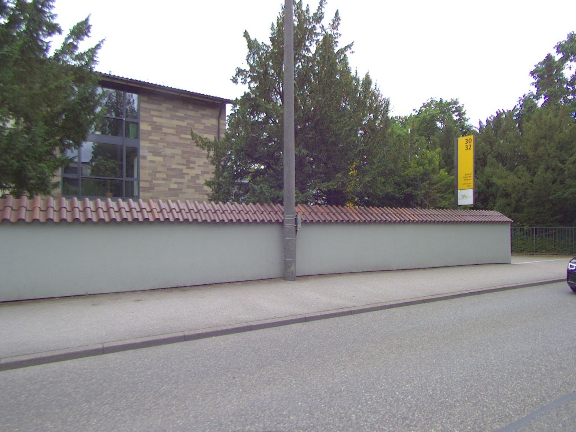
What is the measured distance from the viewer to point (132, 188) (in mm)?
18711

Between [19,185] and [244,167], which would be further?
[244,167]

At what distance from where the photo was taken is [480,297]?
7.70 metres

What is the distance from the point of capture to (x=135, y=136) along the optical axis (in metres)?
18.3

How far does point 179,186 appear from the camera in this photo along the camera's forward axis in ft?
64.2

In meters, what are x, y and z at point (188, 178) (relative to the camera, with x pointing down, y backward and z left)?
(-2.03, -19.87, 5.67)

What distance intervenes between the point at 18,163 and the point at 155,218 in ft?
10.4

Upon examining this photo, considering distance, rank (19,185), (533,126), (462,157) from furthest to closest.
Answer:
(533,126), (462,157), (19,185)

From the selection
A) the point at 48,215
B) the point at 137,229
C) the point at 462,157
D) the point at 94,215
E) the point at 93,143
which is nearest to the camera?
the point at 48,215

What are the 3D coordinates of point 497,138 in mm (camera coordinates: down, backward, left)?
(-5305, -25923, -14781)

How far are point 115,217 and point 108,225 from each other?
0.23 m

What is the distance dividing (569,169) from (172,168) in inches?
847

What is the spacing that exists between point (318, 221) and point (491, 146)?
20.1 metres

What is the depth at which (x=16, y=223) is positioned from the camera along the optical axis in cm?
621

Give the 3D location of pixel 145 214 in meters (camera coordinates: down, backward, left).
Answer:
(-0.03, -7.46, 3.07)

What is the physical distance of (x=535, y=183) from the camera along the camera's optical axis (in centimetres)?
2086

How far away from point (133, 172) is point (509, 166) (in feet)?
82.5

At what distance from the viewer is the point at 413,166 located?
1418 cm

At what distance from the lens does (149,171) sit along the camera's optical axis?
61.0 ft

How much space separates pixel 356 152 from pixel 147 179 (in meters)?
11.8

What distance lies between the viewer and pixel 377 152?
12212mm

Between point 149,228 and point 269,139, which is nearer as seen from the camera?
point 149,228

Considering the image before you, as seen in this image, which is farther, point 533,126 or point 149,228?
point 533,126
